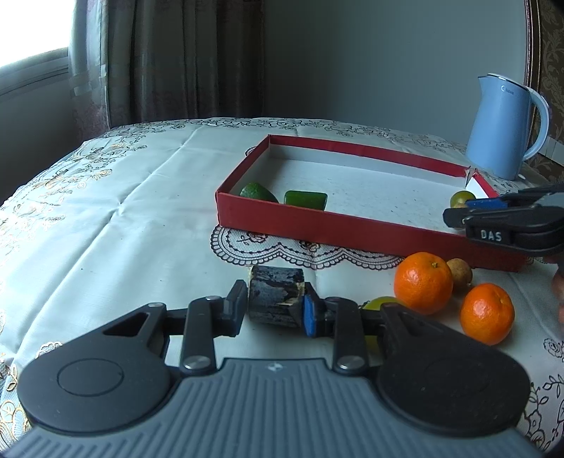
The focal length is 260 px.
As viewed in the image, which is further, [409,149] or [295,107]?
[295,107]

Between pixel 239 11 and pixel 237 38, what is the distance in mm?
143

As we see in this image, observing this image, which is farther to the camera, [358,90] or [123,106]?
[358,90]

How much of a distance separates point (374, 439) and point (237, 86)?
4.206 ft

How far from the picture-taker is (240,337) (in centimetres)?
14.3

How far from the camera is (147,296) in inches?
6.41

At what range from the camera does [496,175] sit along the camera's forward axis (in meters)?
0.43

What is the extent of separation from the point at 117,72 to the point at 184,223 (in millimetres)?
636

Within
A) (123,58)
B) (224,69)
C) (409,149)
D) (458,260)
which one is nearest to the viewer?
(458,260)

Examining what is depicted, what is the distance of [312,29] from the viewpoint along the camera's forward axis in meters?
0.98

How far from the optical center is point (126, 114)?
2.070ft

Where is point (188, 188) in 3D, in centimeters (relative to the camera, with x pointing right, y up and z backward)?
(-10.1, 4.2, -29.3)

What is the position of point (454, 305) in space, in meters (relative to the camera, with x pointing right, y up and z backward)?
(0.137, -0.062, -0.159)

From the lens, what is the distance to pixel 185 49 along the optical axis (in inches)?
28.35

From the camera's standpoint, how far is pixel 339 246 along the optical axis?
0.703ft

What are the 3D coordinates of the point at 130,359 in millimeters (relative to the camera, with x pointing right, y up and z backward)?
(-39, -36, -56)

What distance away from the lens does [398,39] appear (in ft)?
2.84

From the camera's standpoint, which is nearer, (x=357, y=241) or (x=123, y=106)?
(x=357, y=241)

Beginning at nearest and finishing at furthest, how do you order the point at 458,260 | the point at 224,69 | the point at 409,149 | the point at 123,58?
the point at 458,260 → the point at 409,149 → the point at 123,58 → the point at 224,69

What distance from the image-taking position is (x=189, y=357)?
63mm

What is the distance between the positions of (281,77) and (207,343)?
4.382 ft

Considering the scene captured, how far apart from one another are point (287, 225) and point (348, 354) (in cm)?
15.4
